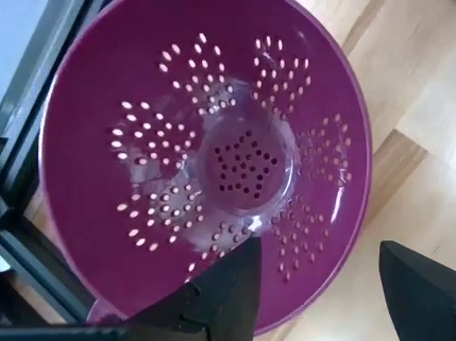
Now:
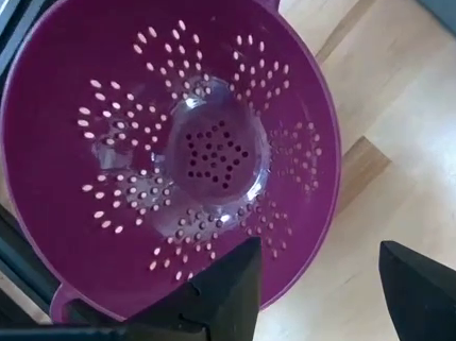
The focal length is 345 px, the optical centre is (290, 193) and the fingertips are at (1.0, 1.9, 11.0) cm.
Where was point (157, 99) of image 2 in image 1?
[185, 116]
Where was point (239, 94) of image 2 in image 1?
[263, 100]
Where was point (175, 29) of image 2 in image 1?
[197, 43]
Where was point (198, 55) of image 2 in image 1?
[220, 68]
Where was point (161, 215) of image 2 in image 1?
[194, 230]
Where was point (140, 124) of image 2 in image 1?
[170, 143]
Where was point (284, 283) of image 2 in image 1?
[317, 285]
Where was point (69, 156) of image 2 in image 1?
[103, 177]
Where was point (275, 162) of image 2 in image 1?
[305, 164]
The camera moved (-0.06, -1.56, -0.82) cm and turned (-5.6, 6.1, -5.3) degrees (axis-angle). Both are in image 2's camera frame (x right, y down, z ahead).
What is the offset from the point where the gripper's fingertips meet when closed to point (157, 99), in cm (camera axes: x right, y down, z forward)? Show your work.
Match in image 1: (185, 116)
Lens distortion: small
Corrected for the turn = (185, 116) rotated by (5.6, -6.1, 5.3) degrees = (149, 64)
Parallax in y = 64 - 99 = -35 px
Pixels from centre = 64 - 193 = -129 px
Depth = (focal length × move down - pixels from centre × move ahead) / parallax = (345 × (-1.56) - (-129) × (-0.82)) / (-35) = (-538.2 - 105.78) / (-35) = -643.98 / (-35) = 18.4 cm
Right of the camera = (x - centre x) × depth / focal length = (157 - 290) × 18.4 / 345 = -7.1 cm
Down from the camera = (y - centre y) × depth / focal length = (99 - 193) × 18.4 / 345 = -5.0 cm
Offset = (right, down, depth) - fingertips = (-7.1, -5.0, 18.4) - (1.0, 1.9, 11.0) = (-8.1, -6.9, 7.4) cm
Between the fingers? no
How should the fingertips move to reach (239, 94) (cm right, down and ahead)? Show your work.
Match in image 1: (263, 100)
Lens distortion: small
Corrected for the turn = (263, 100) rotated by (5.6, -6.1, 5.3) degrees = (235, 57)
Parallax in y = 57 - 94 = -37 px
Pixels from centre = 57 - 193 = -136 px
Depth = (focal length × move down - pixels from centre × move ahead) / parallax = (345 × (-1.56) - (-136) × (-0.82)) / (-37) = (-538.2 - 111.52) / (-37) = -649.72 / (-37) = 17.6 cm
Right of the camera = (x - centre x) × depth / focal length = (239 - 290) × 17.6 / 345 = -2.6 cm
Down from the camera = (y - centre y) × depth / focal length = (94 - 193) × 17.6 / 345 = -5.1 cm
Offset = (right, down, depth) - fingertips = (-2.6, -5.1, 17.6) - (1.0, 1.9, 11.0) = (-3.6, -7.0, 6.6) cm
Between the fingers? no
